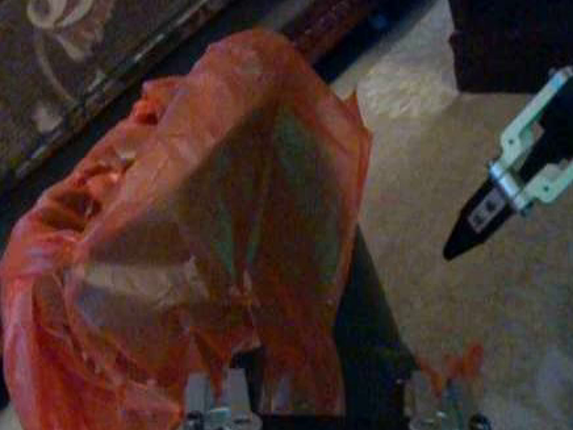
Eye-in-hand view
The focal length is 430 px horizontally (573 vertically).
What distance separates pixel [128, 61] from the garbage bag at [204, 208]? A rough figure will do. It's about 56 cm.
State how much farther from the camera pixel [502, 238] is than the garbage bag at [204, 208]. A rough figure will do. Roughly 24 cm farther from the camera.
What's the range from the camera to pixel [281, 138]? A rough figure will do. Roughly 24 cm.
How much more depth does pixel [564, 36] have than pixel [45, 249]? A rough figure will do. Close to 28 cm.
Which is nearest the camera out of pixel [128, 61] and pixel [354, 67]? That would be pixel [128, 61].
